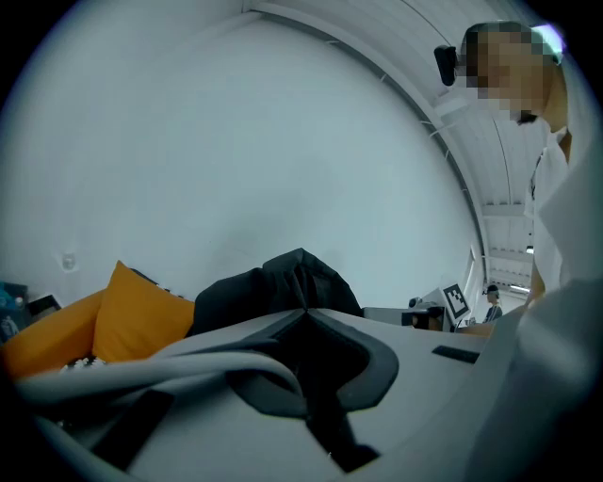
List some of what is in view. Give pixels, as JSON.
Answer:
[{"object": "orange cushion", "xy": [142, 315]}, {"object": "dark backpack", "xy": [283, 281]}]

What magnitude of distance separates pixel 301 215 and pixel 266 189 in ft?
0.624

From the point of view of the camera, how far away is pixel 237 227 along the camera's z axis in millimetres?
542

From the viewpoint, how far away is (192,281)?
485 millimetres

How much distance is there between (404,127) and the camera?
901 mm

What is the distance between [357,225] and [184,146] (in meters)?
0.905

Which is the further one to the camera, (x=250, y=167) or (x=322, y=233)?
(x=322, y=233)

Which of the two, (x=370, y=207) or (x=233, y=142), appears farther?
(x=370, y=207)

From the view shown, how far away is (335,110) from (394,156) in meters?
0.528

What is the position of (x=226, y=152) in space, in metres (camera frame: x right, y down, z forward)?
(-0.315, -0.368, 0.498)

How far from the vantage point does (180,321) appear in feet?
1.102

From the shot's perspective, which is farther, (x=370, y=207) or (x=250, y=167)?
(x=370, y=207)

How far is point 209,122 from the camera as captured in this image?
0.451m

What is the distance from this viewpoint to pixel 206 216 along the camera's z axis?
49.6 cm

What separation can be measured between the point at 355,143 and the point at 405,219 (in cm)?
62.6

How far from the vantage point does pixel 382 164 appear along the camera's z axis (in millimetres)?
793

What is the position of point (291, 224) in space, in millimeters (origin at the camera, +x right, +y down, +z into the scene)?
(-46, -67, 616)

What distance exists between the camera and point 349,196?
0.709m
